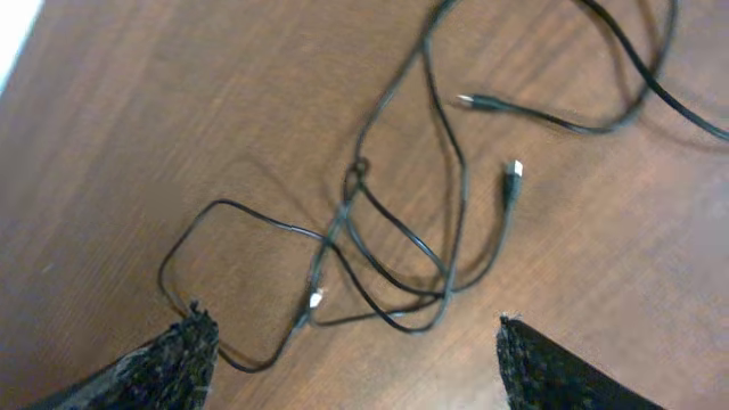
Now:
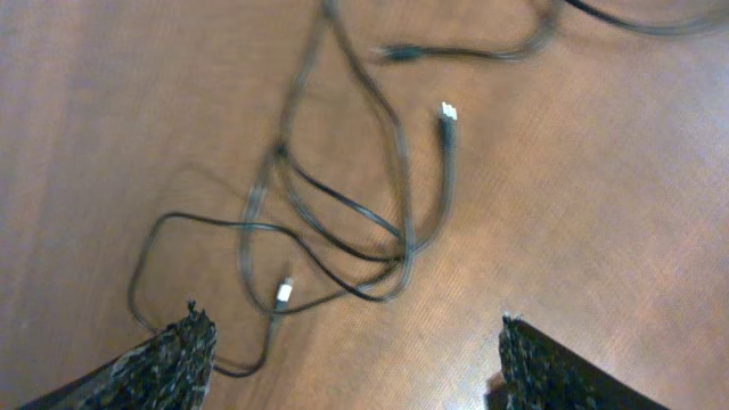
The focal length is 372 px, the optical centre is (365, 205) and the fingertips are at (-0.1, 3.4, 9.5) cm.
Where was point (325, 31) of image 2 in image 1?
[414, 65]
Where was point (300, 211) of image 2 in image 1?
[347, 226]
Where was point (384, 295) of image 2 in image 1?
[412, 327]
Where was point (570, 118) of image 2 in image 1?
[634, 202]
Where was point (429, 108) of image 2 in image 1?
[499, 161]
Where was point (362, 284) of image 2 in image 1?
[393, 311]
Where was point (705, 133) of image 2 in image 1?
out of view
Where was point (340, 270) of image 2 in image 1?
[373, 292]
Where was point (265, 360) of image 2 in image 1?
[276, 361]
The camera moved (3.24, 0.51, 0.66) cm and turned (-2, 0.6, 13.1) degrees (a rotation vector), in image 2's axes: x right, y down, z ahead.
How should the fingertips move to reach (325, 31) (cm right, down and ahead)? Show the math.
Same point in image 1: (414, 65)
Lens distortion: small
Corrected for the turn = (414, 65) rotated by (2, -0.6, -13.1) degrees = (376, 43)
Disparity in x = 376 - 325 = 51 px
Pixels from centre = 376 - 365 = 11 px
Depth = (focal length * move right - pixels from centre * move ahead) / disparity = (372 * 3.24 - 11 * 0.66) / 51 = (1205.28 - 7.26) / 51 = 1198.02 / 51 = 23.5 cm
Right of the camera = (x - centre x) * depth / focal length = (325 - 365) * 23.5 / 372 = -2.5 cm
Down from the camera = (y - centre y) * depth / focal length = (31 - 205) * 23.5 / 372 = -11.0 cm
From the fingertips = (right, down, depth) - fingertips = (-2.5, -11.0, 23.5) - (-0.1, 3.4, 9.5) = (-2.4, -14.4, 14.0) cm
Would closing now pinch that exact spot? no
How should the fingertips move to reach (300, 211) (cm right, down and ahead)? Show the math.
Same point in image 1: (347, 226)
Lens distortion: small
Corrected for the turn = (347, 226) rotated by (2, -0.6, -13.1) degrees = (347, 217)
Disparity in x = 347 - 300 = 47 px
Pixels from centre = 347 - 365 = -18 px
Depth = (focal length * move right - pixels from centre * move ahead) / disparity = (372 * 3.24 - (-18) * 0.66) / 47 = (1205.28 - (-11.88)) / 47 = 1217.16 / 47 = 25.9 cm
Right of the camera = (x - centre x) * depth / focal length = (300 - 365) * 25.9 / 372 = -4.5 cm
Down from the camera = (y - centre y) * depth / focal length = (211 - 205) * 25.9 / 372 = 0.4 cm
From the fingertips = (right, down, depth) - fingertips = (-4.5, 0.4, 25.9) - (-0.1, 3.4, 9.5) = (-4.4, -3.0, 16.4) cm
Would closing now pinch that exact spot? no
